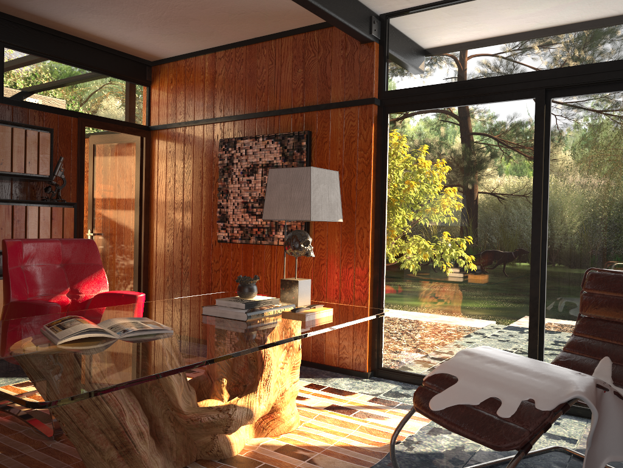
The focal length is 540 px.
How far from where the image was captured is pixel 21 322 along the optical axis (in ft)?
7.44

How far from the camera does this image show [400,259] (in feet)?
12.3

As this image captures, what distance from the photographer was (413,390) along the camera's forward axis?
11.6 feet

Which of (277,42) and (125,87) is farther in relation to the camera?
(125,87)

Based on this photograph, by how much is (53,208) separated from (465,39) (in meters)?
3.14

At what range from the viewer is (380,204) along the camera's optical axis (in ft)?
12.6

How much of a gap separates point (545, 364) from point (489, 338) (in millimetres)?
1357

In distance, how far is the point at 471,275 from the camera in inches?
137

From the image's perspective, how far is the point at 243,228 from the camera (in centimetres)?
438

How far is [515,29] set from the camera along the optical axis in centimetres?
333

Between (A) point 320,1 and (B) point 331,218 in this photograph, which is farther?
(A) point 320,1

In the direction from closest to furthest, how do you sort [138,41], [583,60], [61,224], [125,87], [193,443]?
1. [193,443]
2. [583,60]
3. [61,224]
4. [138,41]
5. [125,87]

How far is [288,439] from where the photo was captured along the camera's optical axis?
2.69m

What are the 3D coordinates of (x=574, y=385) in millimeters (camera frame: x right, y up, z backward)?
(906, -520, -1857)

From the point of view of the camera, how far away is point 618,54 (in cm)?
302

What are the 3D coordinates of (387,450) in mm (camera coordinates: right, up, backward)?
(363, -1025, -2564)

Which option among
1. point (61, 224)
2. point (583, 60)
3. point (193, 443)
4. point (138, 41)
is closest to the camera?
point (193, 443)

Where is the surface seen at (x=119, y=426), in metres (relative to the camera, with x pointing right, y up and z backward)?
(-0.68, -0.69, -1.92)

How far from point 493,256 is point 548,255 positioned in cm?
32

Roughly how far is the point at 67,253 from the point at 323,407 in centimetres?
180

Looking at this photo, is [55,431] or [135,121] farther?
[135,121]

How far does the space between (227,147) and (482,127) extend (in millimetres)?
2080

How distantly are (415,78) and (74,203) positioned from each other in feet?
8.91
